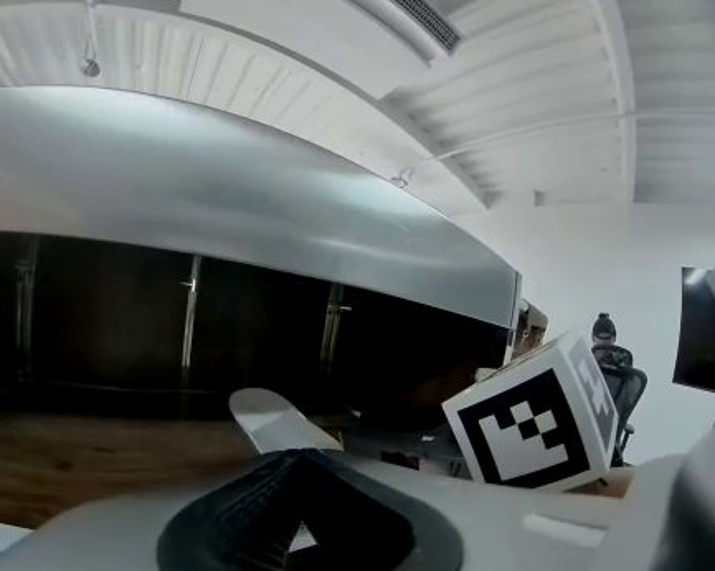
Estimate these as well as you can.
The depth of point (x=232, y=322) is 0.497 m.
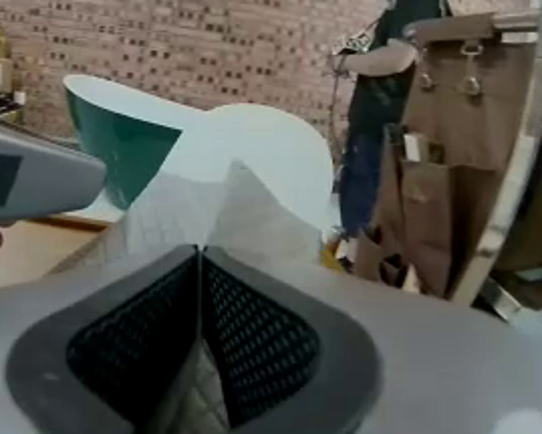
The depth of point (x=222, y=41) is 1.797 m.
